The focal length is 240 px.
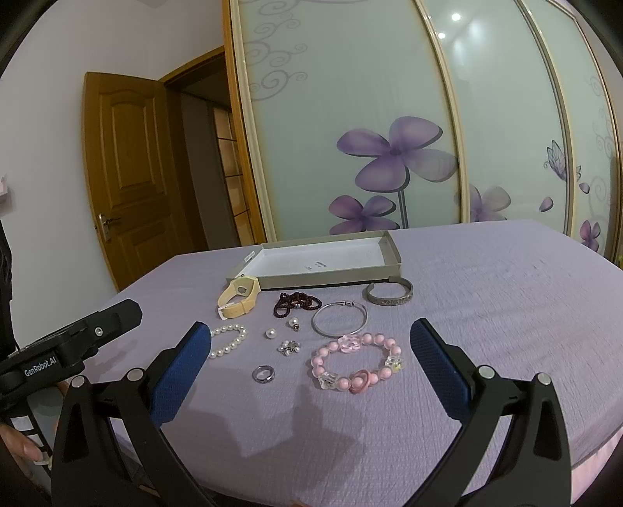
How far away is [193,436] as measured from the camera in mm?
143

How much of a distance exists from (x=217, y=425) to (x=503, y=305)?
0.340 metres

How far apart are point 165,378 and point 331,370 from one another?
0.579 feet

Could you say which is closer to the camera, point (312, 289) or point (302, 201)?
point (312, 289)

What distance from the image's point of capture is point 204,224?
213.5cm

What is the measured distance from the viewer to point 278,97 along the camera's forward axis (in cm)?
79.4

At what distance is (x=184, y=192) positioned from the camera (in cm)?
175.1

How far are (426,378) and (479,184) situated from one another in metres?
0.963

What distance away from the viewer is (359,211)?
91.3 cm

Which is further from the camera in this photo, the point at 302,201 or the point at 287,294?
the point at 302,201

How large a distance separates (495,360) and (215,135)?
3002mm

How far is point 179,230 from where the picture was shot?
167.5 cm

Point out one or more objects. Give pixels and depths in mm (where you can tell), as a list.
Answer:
- shallow grey box (392, 247)
- pink bead bracelet (356, 362)
- grey cuff (388, 293): 318 mm
- steel ring (264, 374)
- wooden door (129, 172): 1159 mm
- cream watch (240, 297)

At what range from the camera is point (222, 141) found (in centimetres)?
263.5

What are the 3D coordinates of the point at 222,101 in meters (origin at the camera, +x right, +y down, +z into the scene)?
(-1.116, -1.905, 2.435)

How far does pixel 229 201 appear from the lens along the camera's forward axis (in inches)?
107.41

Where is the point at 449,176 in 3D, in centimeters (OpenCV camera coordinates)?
(54.2, -30.1, 79.8)

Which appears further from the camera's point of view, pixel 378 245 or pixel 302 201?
pixel 302 201
